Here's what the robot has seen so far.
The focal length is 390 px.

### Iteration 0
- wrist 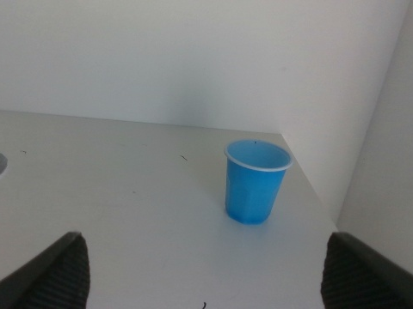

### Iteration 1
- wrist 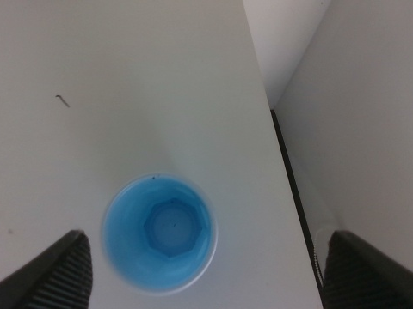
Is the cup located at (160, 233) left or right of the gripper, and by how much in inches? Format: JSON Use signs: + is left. {"left_in": 1.1}
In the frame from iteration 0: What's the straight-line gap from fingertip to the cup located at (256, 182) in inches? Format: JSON {"value_in": 10.7}
